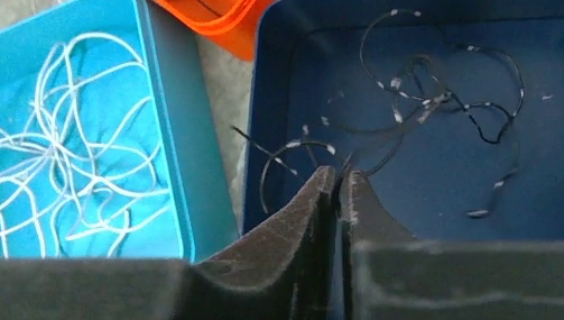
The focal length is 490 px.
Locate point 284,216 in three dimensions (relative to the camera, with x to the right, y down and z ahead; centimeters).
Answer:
(0.1, 1.2, 10.5)

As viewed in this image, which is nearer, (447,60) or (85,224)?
(447,60)

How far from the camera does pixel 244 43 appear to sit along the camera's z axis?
29.6 centimetres

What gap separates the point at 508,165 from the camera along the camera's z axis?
257mm

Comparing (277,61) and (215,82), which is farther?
(215,82)

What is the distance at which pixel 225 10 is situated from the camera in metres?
0.332

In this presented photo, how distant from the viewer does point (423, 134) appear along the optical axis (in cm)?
27.6

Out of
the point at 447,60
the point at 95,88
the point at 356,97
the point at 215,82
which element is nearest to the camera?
the point at 447,60

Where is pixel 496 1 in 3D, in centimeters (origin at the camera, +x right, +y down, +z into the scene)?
(11.0, -8.2, 23.2)

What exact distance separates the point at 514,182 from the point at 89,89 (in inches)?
11.48

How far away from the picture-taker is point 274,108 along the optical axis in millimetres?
280

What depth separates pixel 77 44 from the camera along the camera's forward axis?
0.359m

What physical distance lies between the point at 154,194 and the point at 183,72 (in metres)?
0.081

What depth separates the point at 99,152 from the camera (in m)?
0.356

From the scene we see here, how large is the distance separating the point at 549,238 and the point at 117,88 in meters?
0.293

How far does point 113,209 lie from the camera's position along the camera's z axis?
0.346m

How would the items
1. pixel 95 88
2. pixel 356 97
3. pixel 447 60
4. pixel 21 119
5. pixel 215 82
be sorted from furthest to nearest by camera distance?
pixel 21 119 > pixel 95 88 > pixel 215 82 > pixel 356 97 > pixel 447 60

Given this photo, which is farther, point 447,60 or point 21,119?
point 21,119

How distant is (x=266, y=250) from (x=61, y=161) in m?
0.311

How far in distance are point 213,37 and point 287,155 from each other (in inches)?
3.20

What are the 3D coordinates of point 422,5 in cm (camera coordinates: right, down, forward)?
(7.5, -8.3, 24.6)

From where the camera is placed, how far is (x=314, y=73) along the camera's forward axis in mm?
302

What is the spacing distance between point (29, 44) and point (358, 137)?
9.00 inches
